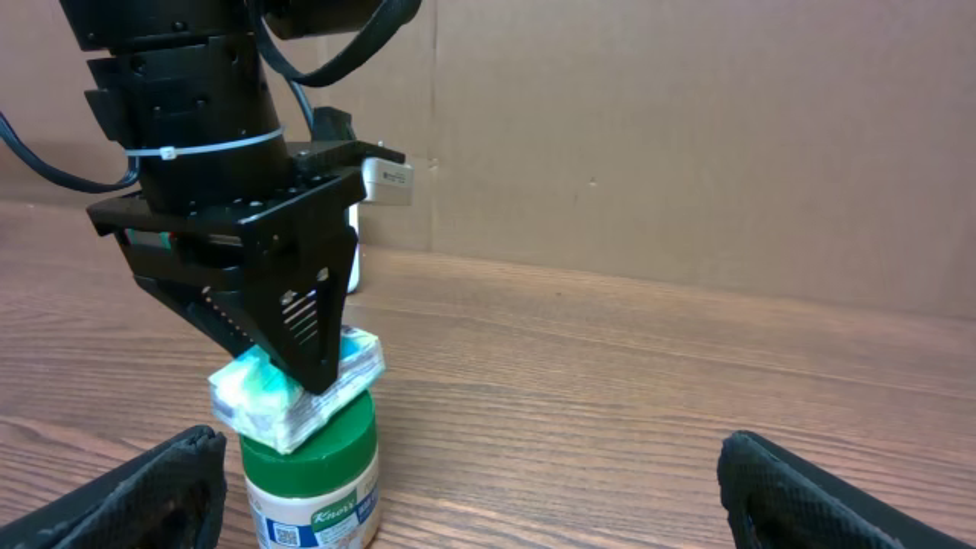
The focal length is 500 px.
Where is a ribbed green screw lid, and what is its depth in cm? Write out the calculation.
Position in the image: (324, 465)
Opposite edges: (249, 477), (376, 431)
Apparent span = √((376 - 249)² + (477 - 431)²) = 135 px
Physical span ≈ 6.1 cm
Distance = focal length × physical span / apparent span = 500 × 6.1 / 135 = 22.6 cm
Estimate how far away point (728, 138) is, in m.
0.540
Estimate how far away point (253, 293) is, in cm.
18.2
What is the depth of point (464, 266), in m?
0.628
